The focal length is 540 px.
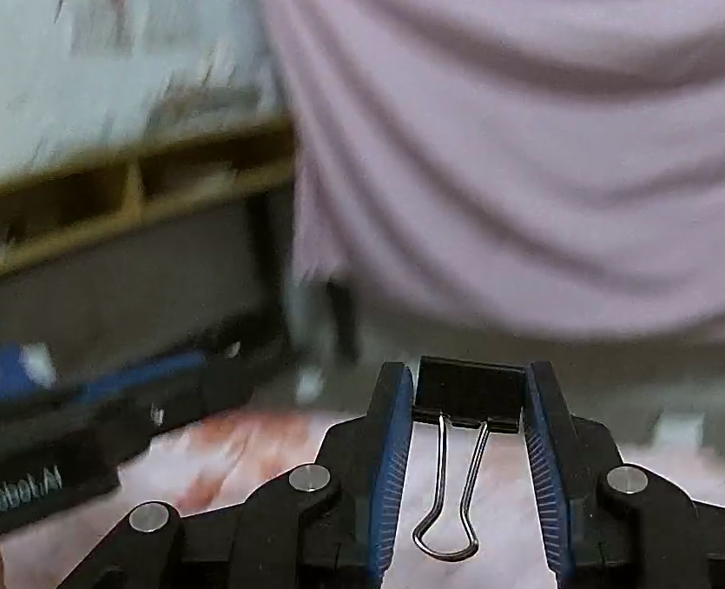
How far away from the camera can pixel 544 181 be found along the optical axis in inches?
37.14

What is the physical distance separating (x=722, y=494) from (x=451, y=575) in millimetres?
171

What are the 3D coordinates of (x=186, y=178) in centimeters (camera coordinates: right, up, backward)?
(-39.9, 24.5, -112.6)

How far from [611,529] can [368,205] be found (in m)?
1.122

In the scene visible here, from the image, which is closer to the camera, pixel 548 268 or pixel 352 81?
pixel 548 268

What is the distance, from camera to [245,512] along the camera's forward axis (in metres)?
0.077

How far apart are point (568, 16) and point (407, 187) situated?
47.6 cm

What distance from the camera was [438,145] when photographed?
102.4 centimetres

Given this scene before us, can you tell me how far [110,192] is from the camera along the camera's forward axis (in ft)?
3.260

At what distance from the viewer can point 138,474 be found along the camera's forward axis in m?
0.351

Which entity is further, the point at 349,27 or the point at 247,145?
the point at 247,145

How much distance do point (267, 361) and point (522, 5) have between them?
118.1cm

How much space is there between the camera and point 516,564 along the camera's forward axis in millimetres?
240

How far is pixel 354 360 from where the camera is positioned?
4.978 feet

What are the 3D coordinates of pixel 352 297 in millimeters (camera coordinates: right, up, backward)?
(-29, -9, -1469)

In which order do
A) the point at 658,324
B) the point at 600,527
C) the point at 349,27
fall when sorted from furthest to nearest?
the point at 349,27
the point at 658,324
the point at 600,527

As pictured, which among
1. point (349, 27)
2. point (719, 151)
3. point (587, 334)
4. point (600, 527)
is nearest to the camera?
point (600, 527)

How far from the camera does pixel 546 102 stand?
91.0 cm

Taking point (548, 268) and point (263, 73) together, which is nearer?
point (548, 268)

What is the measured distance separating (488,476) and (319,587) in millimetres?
254

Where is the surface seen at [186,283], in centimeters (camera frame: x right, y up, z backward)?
(-49.6, 2.2, -144.1)

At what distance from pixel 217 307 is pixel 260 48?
740 millimetres

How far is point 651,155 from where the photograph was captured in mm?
814
